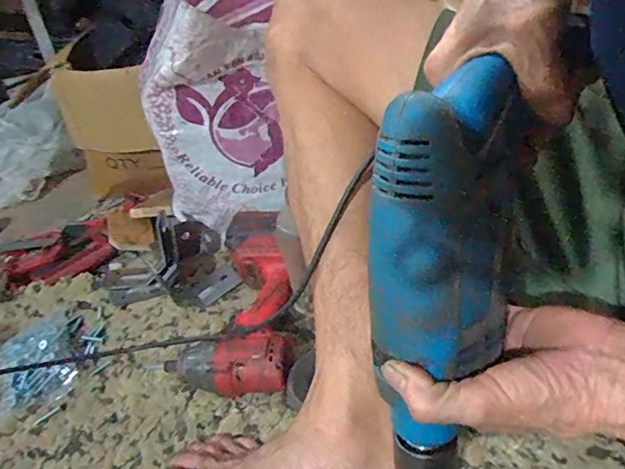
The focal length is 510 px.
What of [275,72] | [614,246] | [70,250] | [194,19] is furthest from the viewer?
[70,250]

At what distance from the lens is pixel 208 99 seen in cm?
66.2

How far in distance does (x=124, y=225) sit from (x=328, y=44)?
1.934ft

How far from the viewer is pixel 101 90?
0.84 metres

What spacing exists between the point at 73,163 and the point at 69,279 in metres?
0.46

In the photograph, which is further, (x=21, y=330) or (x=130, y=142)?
(x=130, y=142)

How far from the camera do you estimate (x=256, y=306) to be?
61.1 cm

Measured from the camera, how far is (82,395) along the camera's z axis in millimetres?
586

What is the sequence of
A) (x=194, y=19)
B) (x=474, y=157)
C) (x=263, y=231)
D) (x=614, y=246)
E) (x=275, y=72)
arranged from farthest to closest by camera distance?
(x=263, y=231)
(x=194, y=19)
(x=275, y=72)
(x=614, y=246)
(x=474, y=157)

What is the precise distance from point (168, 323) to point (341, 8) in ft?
1.44

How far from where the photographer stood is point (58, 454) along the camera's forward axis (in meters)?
0.53

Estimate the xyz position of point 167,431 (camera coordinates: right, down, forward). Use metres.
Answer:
(-0.153, 0.206, 0.537)

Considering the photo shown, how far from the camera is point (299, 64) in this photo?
466 millimetres

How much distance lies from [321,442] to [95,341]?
37.6 centimetres

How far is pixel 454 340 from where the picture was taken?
0.917ft

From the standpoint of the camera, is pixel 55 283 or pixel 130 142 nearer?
pixel 55 283

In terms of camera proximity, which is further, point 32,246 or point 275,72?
point 32,246

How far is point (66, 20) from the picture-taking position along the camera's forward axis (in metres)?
1.15

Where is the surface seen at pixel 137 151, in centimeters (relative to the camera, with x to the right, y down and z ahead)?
(-31.7, -15.1, 91.8)

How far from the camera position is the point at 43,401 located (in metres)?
0.58

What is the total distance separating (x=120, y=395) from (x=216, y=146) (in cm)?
33.0

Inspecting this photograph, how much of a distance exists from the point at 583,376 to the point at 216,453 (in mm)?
357

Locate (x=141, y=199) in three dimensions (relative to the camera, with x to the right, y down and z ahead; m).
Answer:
(-0.343, -0.070, 1.015)
